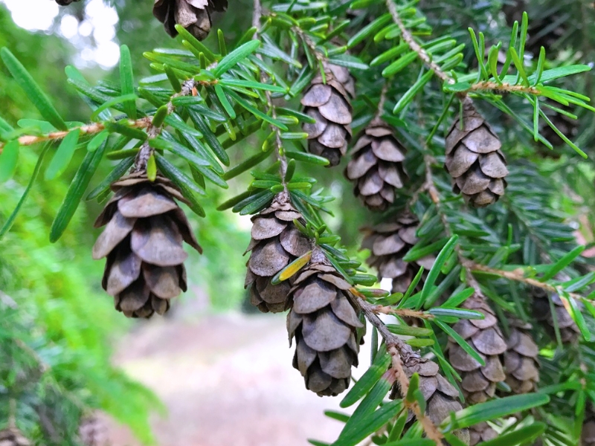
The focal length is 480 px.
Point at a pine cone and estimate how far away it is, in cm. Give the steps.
Pixel: (323, 327)
Endpoints: (315, 248), (329, 394)
Span in pixels = √((329 - 315)² + (394 - 248)²) = 147 px
Real span ≈ 2.2 cm
Depth = focal length × real span / span in pixels = 480 × 2.2 / 147 = 7.2 cm
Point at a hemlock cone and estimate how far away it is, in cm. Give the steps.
Pixel: (143, 244)
Endpoints: (143, 173), (143, 316)
Span in pixels = 316 - 173 = 143 px
Real span ≈ 2.2 cm
Depth = focal length × real span / span in pixels = 480 × 2.2 / 143 = 7.4 cm
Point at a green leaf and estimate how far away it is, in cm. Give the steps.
Pixel: (493, 410)
Endpoints: (439, 426), (548, 396)
Span in pixels = √((548 - 439)² + (426 - 396)²) = 113 px
Real span ≈ 1.6 cm
Depth = focal length × real span / span in pixels = 480 × 1.6 / 113 = 6.8 cm
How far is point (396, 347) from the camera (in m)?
0.08
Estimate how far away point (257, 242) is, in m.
0.09
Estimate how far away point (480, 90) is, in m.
0.09
